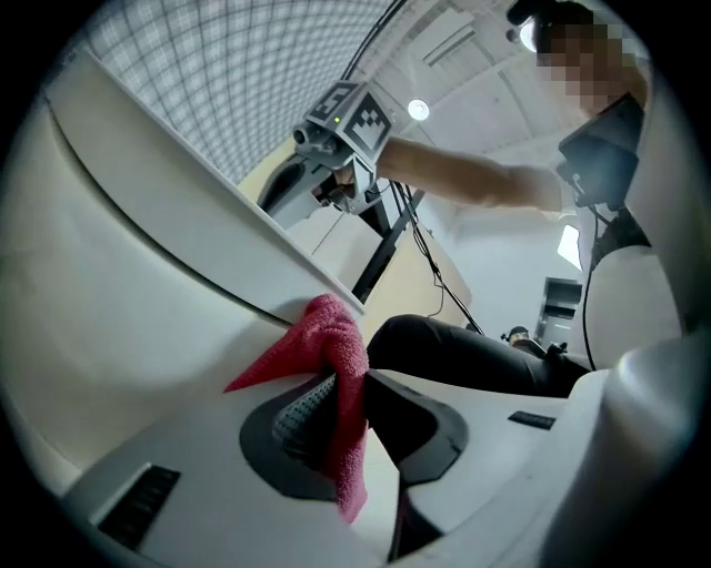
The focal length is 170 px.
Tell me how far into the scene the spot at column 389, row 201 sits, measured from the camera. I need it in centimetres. Approx. 270.7 cm.
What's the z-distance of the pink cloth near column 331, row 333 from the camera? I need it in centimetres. Approx. 10.6 cm.
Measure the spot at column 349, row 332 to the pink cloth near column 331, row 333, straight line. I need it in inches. Approx. 0.5 in.
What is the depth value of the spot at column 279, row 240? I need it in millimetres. Approx. 88 mm.
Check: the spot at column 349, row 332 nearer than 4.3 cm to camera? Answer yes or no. No.
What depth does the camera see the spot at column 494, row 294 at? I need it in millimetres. Approx. 2590 mm.
